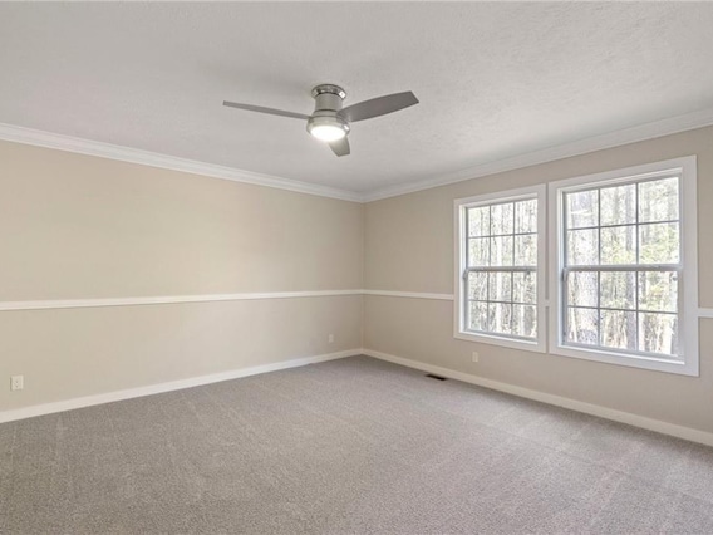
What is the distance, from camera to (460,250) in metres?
4.65

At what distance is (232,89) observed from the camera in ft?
8.34

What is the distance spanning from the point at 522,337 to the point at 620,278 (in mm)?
1135

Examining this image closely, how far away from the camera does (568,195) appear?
3.75 m

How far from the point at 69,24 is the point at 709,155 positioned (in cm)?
434

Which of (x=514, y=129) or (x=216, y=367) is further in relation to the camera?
(x=216, y=367)

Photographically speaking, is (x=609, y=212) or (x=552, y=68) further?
(x=609, y=212)

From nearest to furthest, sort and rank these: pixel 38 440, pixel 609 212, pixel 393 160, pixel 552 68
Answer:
pixel 552 68, pixel 38 440, pixel 609 212, pixel 393 160

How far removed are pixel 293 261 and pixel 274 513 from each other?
3.51m

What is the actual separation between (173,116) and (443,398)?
3.65 meters

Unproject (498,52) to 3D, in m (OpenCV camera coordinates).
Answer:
(0.81, -1.22, 2.08)

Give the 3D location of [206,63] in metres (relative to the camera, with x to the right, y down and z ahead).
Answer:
(-0.90, -1.22, 2.23)

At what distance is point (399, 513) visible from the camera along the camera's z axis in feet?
6.70

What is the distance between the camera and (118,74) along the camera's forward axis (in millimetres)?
2375

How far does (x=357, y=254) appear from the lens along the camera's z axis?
19.6ft

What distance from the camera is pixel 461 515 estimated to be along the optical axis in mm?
2021

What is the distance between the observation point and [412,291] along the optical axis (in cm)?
523

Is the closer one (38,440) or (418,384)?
(38,440)

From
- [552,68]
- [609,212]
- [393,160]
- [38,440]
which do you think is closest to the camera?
[552,68]

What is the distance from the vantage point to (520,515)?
6.64 ft

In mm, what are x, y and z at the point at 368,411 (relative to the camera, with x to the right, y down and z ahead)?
(117, 1375, 3530)

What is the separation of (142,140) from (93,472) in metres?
2.84

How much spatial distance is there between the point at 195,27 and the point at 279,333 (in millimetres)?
3816
